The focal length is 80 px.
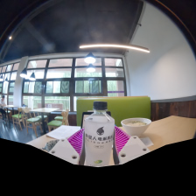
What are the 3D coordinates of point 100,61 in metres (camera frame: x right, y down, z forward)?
(0.077, -1.638, 3.226)

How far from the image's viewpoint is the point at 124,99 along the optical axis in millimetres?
1160

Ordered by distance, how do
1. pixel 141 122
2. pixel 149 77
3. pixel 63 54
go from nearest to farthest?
pixel 141 122 → pixel 149 77 → pixel 63 54

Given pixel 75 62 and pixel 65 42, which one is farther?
pixel 75 62

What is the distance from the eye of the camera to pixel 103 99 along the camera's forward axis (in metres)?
1.181

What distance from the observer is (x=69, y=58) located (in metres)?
3.043

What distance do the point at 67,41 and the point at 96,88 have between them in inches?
93.82

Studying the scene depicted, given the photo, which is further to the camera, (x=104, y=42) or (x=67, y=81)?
(x=67, y=81)

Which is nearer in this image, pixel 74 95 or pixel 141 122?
pixel 141 122

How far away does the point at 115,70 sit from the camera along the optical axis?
3.277 meters

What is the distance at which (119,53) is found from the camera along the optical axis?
3.055 m

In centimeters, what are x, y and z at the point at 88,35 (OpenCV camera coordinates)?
(-34.4, -220.7, 201.2)

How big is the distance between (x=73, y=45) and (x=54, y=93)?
2.182 m

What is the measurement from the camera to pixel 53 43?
205.8 centimetres

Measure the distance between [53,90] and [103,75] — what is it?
88.78 inches

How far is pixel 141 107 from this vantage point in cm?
113.2

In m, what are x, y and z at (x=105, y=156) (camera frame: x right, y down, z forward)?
(0.013, 0.108, 0.109)

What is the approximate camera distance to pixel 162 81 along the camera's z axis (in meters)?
1.052

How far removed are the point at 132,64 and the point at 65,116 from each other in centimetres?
278.0

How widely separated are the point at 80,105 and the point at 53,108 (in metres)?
2.363

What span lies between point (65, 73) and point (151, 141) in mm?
3458

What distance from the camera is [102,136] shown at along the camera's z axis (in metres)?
0.105

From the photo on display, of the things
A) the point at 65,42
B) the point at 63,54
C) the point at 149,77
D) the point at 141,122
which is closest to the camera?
the point at 141,122
